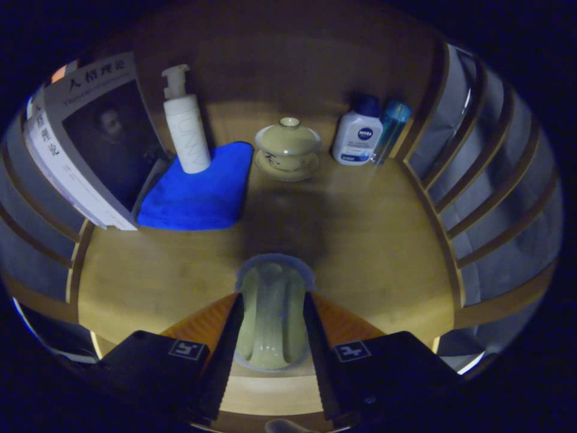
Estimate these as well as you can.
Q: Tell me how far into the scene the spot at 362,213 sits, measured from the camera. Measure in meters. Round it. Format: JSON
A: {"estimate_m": 0.23}
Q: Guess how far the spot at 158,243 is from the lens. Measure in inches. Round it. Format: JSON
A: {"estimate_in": 7}
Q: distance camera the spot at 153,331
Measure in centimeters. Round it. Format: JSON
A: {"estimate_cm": 13}
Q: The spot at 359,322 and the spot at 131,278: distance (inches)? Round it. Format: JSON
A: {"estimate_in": 9}
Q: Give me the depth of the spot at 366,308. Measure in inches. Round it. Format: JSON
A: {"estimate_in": 6}
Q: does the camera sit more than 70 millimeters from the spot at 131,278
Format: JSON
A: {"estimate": true}
